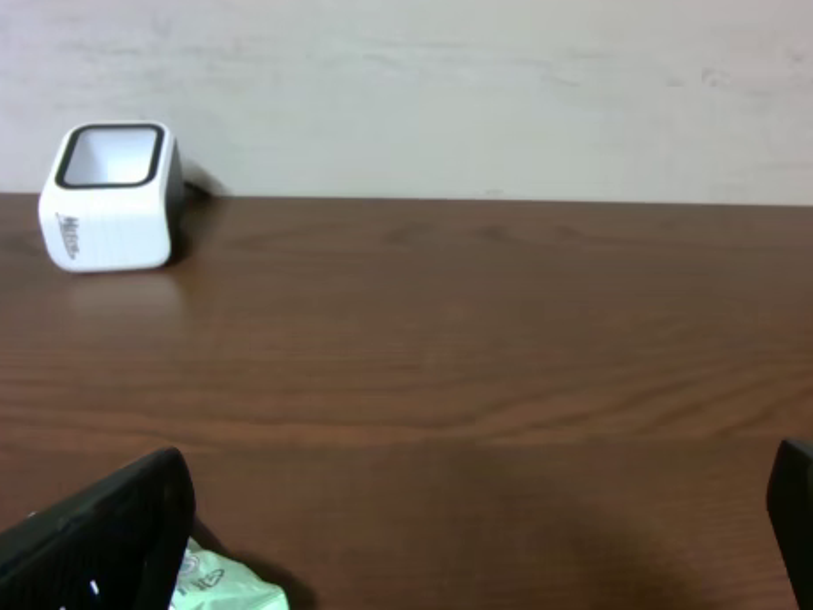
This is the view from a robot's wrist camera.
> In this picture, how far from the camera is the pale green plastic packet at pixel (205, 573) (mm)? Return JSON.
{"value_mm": 226}
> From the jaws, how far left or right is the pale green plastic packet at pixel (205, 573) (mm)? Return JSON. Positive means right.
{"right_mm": -106}
